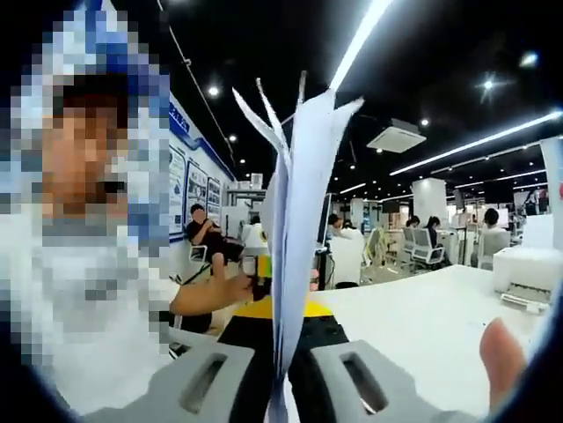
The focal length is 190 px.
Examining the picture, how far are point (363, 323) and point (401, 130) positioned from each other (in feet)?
10.55

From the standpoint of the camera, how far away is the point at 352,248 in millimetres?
2056

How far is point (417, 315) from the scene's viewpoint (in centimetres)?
36.2

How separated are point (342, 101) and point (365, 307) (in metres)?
2.93

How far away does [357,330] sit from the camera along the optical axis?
14.47 inches

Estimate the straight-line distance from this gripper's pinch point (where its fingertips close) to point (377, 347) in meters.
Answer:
0.34

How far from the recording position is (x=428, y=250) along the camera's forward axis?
224.2 centimetres

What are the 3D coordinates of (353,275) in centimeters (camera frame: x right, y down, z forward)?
(86.4, 72.9, 203.2)

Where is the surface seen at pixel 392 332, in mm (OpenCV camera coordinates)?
(270, 285, 321)

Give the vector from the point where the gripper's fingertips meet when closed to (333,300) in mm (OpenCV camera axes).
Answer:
(167, 237, 437)

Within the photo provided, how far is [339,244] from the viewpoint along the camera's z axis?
82.55 inches

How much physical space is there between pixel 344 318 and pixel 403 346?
0.654 feet

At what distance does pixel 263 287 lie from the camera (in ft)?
1.00

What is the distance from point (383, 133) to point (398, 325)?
322.5cm

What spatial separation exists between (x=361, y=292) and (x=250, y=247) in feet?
1.73

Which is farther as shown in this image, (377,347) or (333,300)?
(333,300)

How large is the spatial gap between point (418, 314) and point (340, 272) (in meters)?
1.77

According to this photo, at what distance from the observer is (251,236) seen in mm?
320

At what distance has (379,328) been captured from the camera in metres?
0.35

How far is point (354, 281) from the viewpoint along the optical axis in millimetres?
2016

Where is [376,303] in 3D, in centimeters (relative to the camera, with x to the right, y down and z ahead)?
(31.4, 29.2, 50.0)
